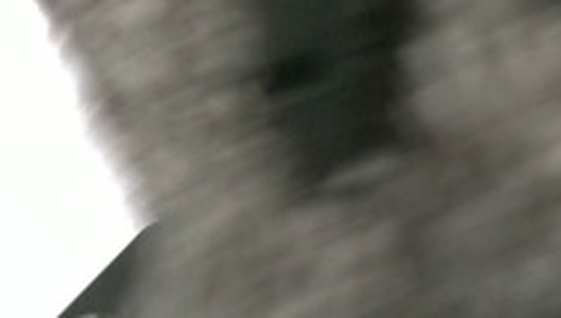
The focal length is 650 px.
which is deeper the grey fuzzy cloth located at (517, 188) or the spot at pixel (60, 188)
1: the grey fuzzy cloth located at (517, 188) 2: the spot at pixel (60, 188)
2: the spot at pixel (60, 188)
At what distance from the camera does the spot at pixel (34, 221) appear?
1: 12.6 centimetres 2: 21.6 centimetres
1: 12.6 centimetres
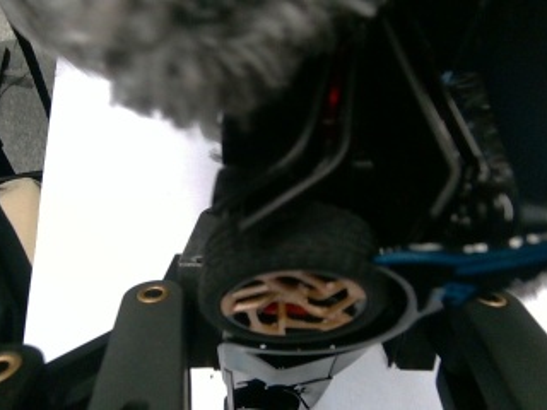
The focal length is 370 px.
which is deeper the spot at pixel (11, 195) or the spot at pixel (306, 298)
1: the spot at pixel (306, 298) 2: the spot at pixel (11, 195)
2: the spot at pixel (11, 195)
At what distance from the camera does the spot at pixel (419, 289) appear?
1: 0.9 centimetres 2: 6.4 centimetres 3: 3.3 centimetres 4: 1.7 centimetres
2: 6.4 centimetres
